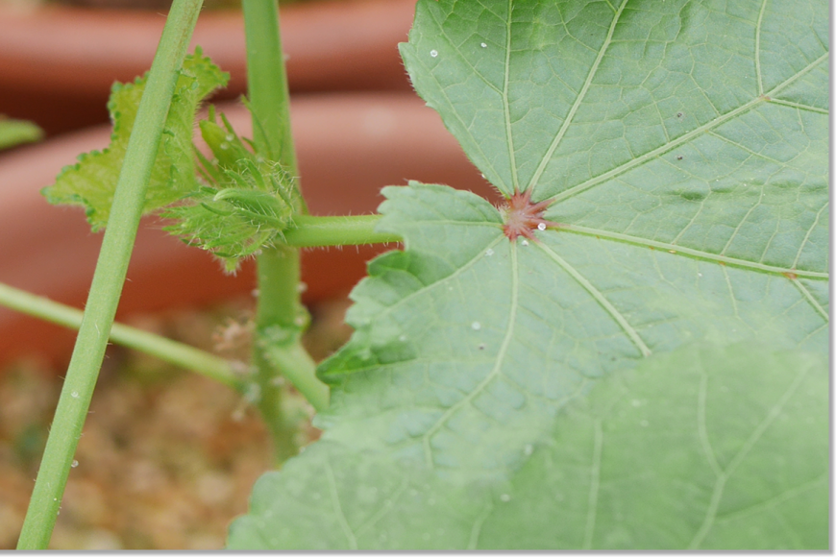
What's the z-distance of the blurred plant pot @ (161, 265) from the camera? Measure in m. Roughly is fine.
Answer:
0.53 m
